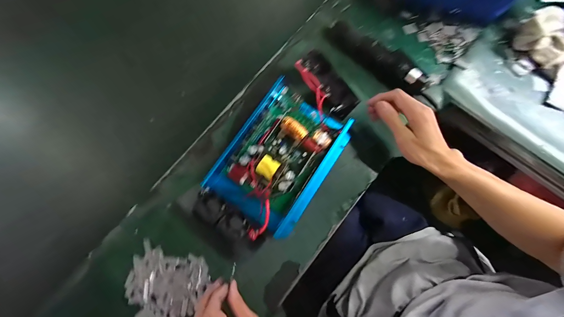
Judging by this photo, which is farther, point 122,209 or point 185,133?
point 122,209

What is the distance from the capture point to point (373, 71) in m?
0.434

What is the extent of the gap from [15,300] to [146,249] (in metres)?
0.424

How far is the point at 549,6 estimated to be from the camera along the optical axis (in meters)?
0.400

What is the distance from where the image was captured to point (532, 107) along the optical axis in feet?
1.397

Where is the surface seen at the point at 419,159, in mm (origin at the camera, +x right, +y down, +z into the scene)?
(201, 1, 347)

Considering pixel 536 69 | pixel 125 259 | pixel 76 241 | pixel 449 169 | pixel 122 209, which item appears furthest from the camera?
pixel 122 209

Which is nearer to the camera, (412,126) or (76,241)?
(412,126)

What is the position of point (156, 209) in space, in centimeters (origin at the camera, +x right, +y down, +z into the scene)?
(-20.5, 8.4, 38.7)

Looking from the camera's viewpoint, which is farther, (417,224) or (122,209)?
(122,209)

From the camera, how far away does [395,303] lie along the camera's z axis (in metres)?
0.371

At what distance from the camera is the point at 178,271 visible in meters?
0.379

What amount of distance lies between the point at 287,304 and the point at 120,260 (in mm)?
342

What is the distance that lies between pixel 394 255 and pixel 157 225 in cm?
41.8

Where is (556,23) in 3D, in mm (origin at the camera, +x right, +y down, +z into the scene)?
(480, -236, 416)

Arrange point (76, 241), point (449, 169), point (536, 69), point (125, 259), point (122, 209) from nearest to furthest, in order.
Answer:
point (449, 169) → point (125, 259) → point (536, 69) → point (76, 241) → point (122, 209)

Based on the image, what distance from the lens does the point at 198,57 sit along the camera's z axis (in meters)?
0.555

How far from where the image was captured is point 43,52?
914 mm

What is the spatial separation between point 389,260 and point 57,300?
0.801 m

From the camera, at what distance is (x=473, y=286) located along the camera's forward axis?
33.7cm

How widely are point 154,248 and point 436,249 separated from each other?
1.653 feet

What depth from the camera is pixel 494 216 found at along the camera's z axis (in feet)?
1.177

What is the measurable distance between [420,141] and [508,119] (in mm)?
249
